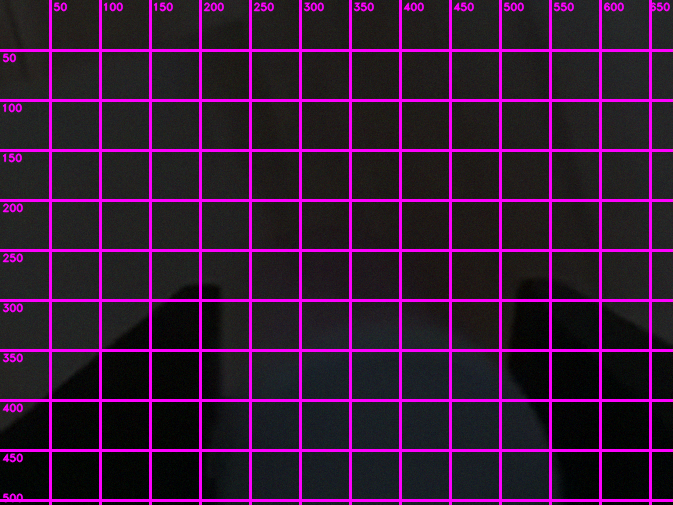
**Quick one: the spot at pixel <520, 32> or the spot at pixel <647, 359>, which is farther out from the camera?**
spot at pixel <520, 32>

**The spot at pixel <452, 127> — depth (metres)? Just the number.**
0.140

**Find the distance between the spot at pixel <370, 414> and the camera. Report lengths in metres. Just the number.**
0.085

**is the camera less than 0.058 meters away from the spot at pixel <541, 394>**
no

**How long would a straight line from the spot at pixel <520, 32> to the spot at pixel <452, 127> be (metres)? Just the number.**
0.015

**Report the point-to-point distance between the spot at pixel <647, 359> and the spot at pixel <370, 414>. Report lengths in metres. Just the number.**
0.022

